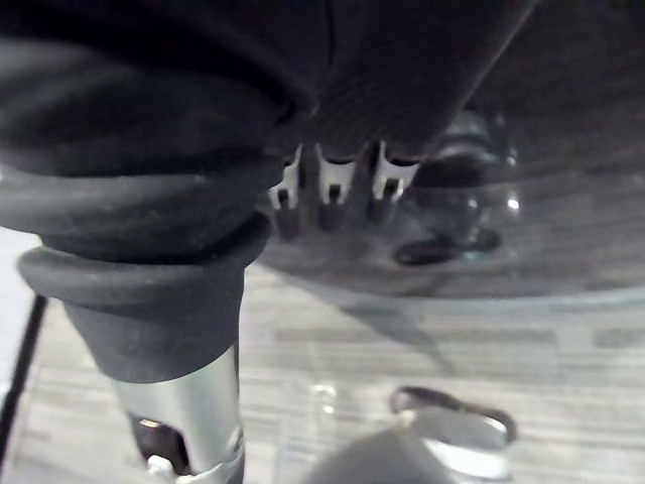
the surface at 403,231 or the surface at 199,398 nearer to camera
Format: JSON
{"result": "surface at 199,398"}
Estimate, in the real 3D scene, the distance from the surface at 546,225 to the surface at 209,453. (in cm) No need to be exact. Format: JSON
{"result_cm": 22}
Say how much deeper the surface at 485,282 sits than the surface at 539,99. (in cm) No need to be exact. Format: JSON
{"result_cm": 3}
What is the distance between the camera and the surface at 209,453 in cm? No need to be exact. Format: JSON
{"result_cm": 9}
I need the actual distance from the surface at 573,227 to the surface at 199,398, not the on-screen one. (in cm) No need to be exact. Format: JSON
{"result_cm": 23}
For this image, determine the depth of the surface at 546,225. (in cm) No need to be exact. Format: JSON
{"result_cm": 19}
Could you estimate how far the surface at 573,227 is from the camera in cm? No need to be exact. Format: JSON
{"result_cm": 19}
